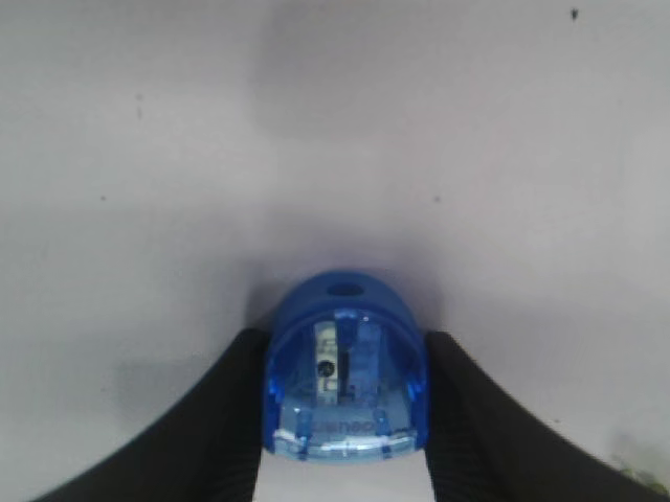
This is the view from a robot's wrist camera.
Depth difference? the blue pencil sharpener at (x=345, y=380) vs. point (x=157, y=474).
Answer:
Something like 0.039 m.
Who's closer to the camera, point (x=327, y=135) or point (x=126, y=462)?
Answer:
point (x=126, y=462)
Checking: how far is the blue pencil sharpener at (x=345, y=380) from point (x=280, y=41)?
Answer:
0.070 m or so.
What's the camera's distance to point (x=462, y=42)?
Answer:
Roughly 0.104 m from the viewpoint.
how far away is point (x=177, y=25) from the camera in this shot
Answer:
Roughly 0.101 m from the viewpoint.
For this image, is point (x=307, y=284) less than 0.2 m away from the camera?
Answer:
Yes.
